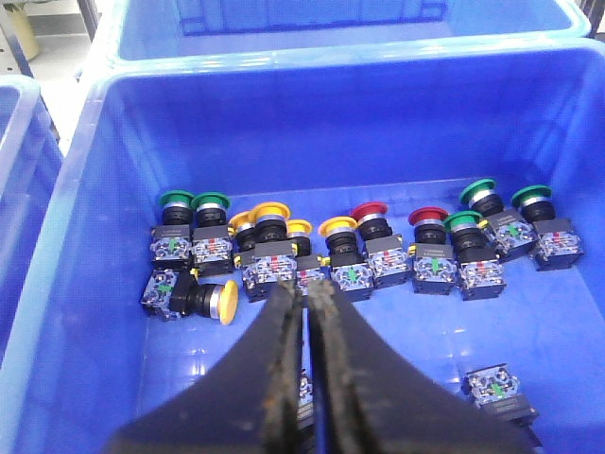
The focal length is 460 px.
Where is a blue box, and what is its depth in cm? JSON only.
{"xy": [161, 33], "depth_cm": 56.9}
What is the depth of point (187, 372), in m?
0.386
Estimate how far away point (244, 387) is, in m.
0.065
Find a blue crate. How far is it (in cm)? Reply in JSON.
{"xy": [30, 155], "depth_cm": 35.1}
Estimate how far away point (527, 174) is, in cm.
49.6
